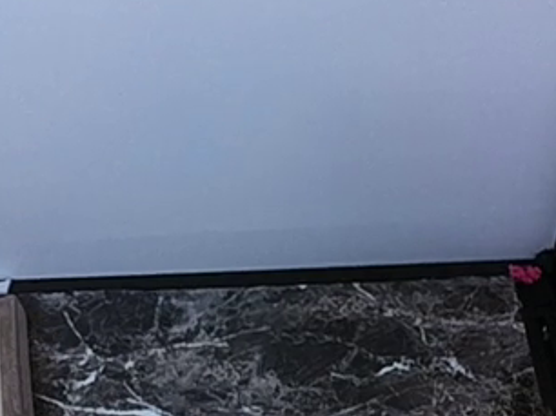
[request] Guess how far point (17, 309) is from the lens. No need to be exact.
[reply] roughly 536 mm
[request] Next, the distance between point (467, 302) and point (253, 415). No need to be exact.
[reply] roughly 205 mm
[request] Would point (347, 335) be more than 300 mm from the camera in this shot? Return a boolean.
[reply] true
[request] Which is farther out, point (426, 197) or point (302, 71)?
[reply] point (426, 197)
